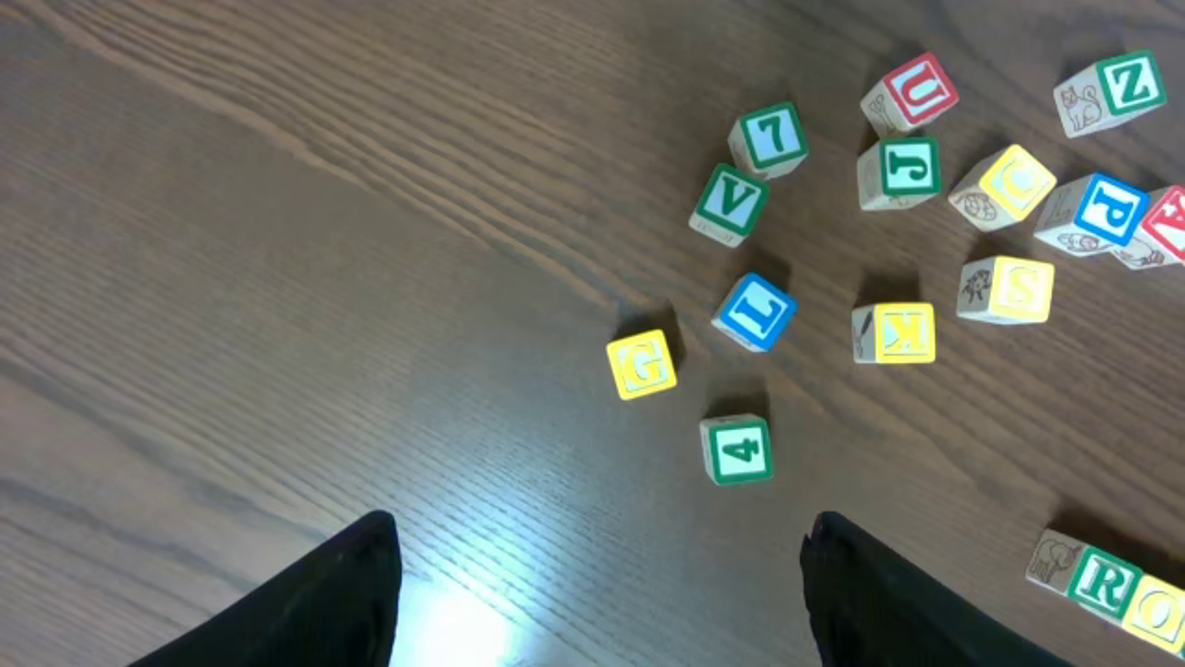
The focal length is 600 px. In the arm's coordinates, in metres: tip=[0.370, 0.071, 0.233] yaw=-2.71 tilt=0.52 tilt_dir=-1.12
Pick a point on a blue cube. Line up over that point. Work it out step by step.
Blue cube: pixel (760, 308)
Going straight down, the gripper lands at: (599, 422)
Gap right in the image ≈ 0.082 m
Gap up in the image ≈ 0.060 m
Image right, in the arm's axes = (cos(yaw), sin(yaw)) = (cos(-2.71), sin(-2.71)) = (-0.908, -0.418)
Image up, in the arm's axes = (-sin(yaw), cos(yaw)) = (0.418, -0.908)
Move = gap right × image right + gap up × image up = 0.082 × (-0.908, -0.418) + 0.060 × (0.418, -0.908) = (-0.049, -0.089) m
Goal = tip + move = (0.370, 0.071) + (-0.049, -0.089) = (0.321, -0.018) m
Length of the move = √((-0.049)² + (-0.089)²) = 0.102 m
Lined up before moving (within 0.02 m)? 0.102 ≥ 0.02, so no
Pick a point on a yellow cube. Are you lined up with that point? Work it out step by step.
Yellow cube: pixel (639, 354)
Going straight down, the gripper lands at: (599, 422)
Gap right in the image ≈ 0.020 m
Gap up in the image ≈ 0.037 m
Image right, in the arm's axes = (cos(yaw), sin(yaw)) = (cos(-2.71), sin(-2.71)) = (-0.908, -0.418)
Image up, in the arm's axes = (-sin(yaw), cos(yaw)) = (0.418, -0.908)
Move = gap right × image right + gap up × image up = 0.020 × (-0.908, -0.418) + 0.037 × (0.418, -0.908) = (-0.003, -0.042) m
Goal = tip + move = (0.370, 0.071) + (-0.003, -0.042) = (0.367, 0.029) m
Length of the move = √((-0.003)² + (-0.042)²) = 0.042 m
Lined up (within 0.02 m)? 0.042 ≥ 0.02, so no
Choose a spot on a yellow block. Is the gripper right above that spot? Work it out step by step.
Yellow block: pixel (1019, 182)
Going straight down, the gripper lands at: (599, 422)
Gap right in the image ≈ 0.214 m
Gap up in the image ≈ 0.126 m
Image right, in the arm's axes = (cos(yaw), sin(yaw)) = (cos(-2.71), sin(-2.71)) = (-0.908, -0.418)
Image up, in the arm's axes = (-sin(yaw), cos(yaw)) = (0.418, -0.908)
Move = gap right × image right + gap up × image up = 0.214 × (-0.908, -0.418) + 0.126 × (0.418, -0.908) = (-0.142, -0.204) m
Goal = tip + move = (0.370, 0.071) + (-0.142, -0.204) = (0.228, -0.133) m
Length of the move = √((-0.142)² + (-0.204)²) = 0.249 m
Lined up (within 0.02 m)? 0.249 ≥ 0.02, so no
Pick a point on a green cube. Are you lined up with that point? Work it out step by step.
Green cube: pixel (734, 436)
Going straight down, the gripper lands at: (599, 422)
Gap right in the image ≈ 0.069 m
Gap up in the image ≈ -0.004 m
Image right, in the arm's axes = (cos(yaw), sin(yaw)) = (cos(-2.71), sin(-2.71)) = (-0.908, -0.418)
Image up, in the arm's axes = (-sin(yaw), cos(yaw)) = (0.418, -0.908)
Move = gap right × image right + gap up × image up = 0.069 × (-0.908, -0.418) + (-0.004) × (0.418, -0.908) = (-0.064, -0.025) m
Goal = tip + move = (0.370, 0.071) + (-0.064, -0.025) = (0.306, 0.046) m
Length of the move = √((-0.064)² + (-0.025)²) = 0.069 m
Lined up (within 0.02 m)? 0.069 ≥ 0.02, so no
